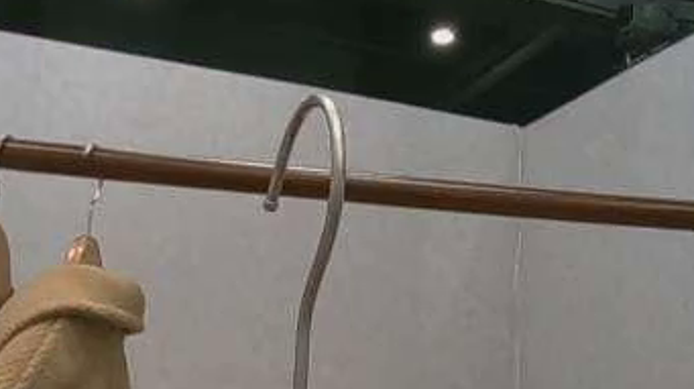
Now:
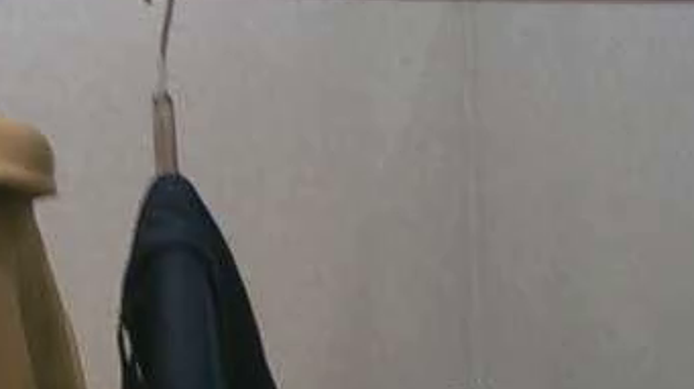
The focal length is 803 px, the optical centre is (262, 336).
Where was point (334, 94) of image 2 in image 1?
[396, 259]
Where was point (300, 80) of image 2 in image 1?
[365, 243]
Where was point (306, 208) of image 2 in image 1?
[362, 360]
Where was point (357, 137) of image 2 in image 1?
[414, 299]
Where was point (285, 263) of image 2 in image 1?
out of view
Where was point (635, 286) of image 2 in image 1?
out of view
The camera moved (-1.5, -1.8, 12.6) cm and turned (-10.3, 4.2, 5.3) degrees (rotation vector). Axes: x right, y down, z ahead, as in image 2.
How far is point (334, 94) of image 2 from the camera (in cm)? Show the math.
In image 1: (396, 259)
Lens distortion: small
With the camera's turn undone = (396, 259) rotated by (10.3, -4.2, -5.3) degrees = (325, 101)
Disparity in x = 325 - 334 = -9 px, too small to triangulate
Estimated depth ≈ 218.0 cm
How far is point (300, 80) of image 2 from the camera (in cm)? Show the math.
In image 1: (365, 243)
Lens distortion: small
With the camera's turn undone = (365, 243) rotated by (10.3, -4.2, -5.3) degrees = (292, 86)
Disparity in x = 292 - 300 = -8 px, too small to triangulate
Estimated depth ≈ 214.7 cm
